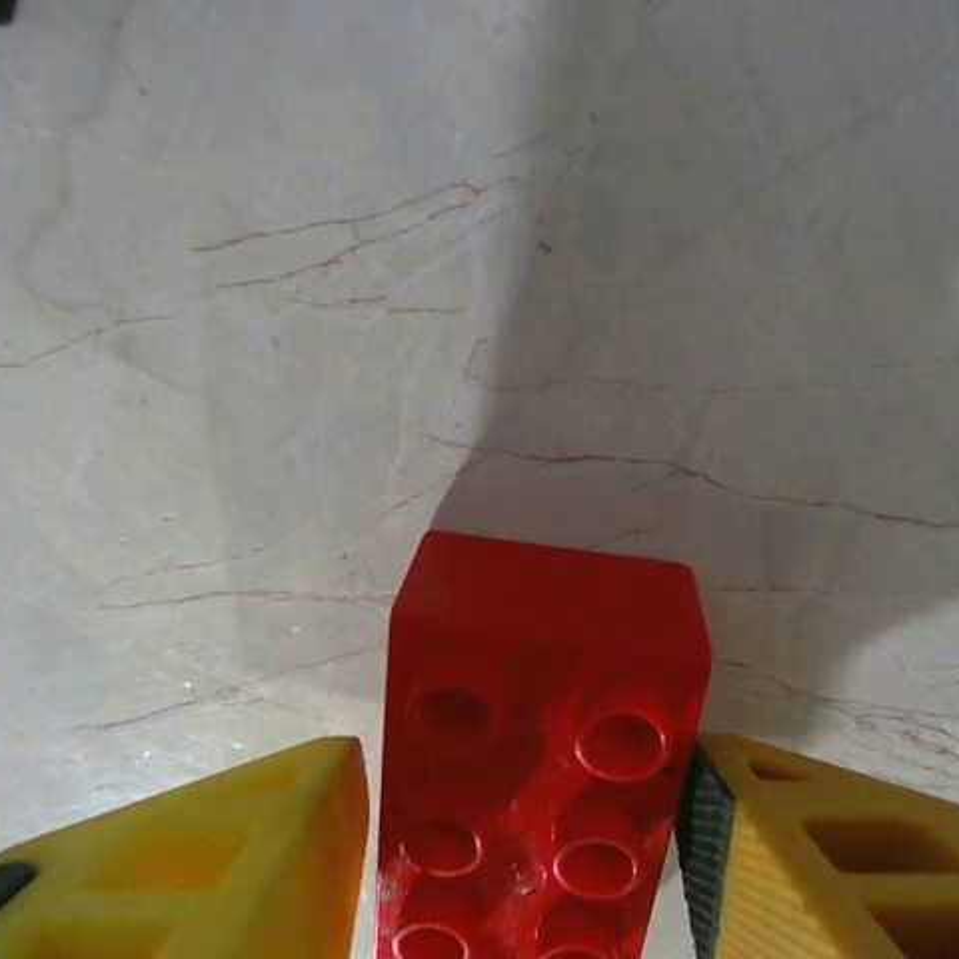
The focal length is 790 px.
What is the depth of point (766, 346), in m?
0.081
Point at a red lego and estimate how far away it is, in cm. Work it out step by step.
Position in the image: (548, 670)
Endpoints: (384, 743), (687, 763)
Apparent span = sqrt((687 - 384)^2 + (763 - 743)^2) = 304 px
Real span: about 3.1 cm
Distance = focal length * real span / apparent span = 790 * 3.1 / 304 = 8.1 cm
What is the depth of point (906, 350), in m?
0.080
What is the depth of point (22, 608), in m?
0.103
